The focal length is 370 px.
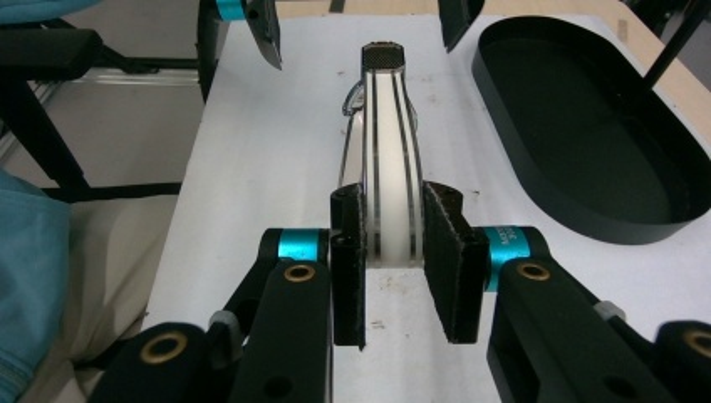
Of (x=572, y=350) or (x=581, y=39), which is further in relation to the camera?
(x=581, y=39)

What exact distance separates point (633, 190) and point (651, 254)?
6.3 centimetres

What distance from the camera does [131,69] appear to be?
4.471ft

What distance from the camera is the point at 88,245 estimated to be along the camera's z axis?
1.398 ft

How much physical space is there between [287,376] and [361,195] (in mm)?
51

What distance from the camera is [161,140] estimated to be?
1.186 m

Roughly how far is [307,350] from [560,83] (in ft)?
1.500

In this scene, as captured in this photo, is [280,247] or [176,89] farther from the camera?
[176,89]

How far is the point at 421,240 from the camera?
0.281 feet

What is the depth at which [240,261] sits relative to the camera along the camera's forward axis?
0.909 ft

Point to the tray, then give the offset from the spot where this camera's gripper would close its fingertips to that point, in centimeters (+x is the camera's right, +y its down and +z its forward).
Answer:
[505, 126], offset (13.2, -7.6, 22.8)

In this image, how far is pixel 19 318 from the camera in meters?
0.324

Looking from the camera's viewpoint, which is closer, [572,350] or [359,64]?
[572,350]

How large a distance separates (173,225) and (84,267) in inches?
8.24

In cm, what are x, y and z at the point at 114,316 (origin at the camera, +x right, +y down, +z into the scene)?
(-27.7, 13.3, 41.7)

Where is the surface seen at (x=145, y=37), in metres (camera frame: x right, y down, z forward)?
(-0.877, -0.680, 1.510)

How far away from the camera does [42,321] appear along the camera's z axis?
33.9 cm

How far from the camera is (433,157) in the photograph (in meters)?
0.342
